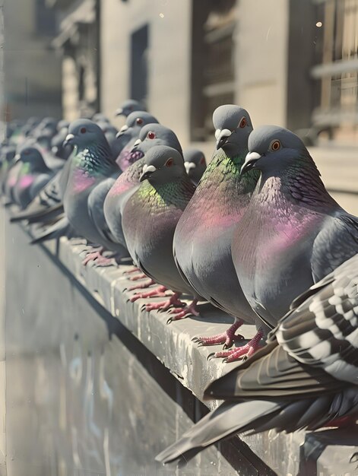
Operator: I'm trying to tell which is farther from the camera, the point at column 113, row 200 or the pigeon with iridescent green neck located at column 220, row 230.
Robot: the point at column 113, row 200
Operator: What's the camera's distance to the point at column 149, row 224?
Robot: about 112.2cm
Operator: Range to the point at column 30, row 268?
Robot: about 125.6cm
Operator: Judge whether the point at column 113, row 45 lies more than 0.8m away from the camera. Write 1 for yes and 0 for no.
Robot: 1
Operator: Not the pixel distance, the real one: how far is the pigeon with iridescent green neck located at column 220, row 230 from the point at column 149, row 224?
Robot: about 16.0cm
